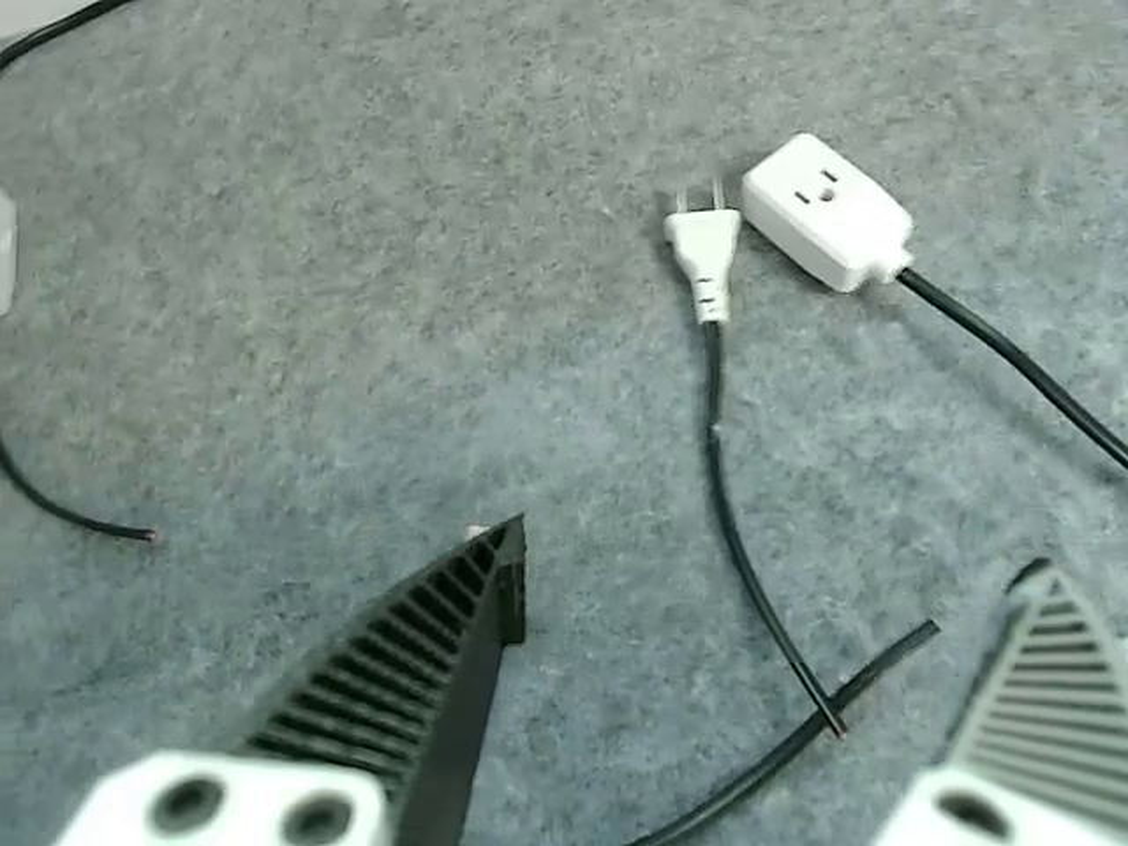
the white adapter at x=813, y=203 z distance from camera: 9.9 in
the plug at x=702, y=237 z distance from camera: 10.3 in
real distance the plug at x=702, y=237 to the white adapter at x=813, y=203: 1.4 in
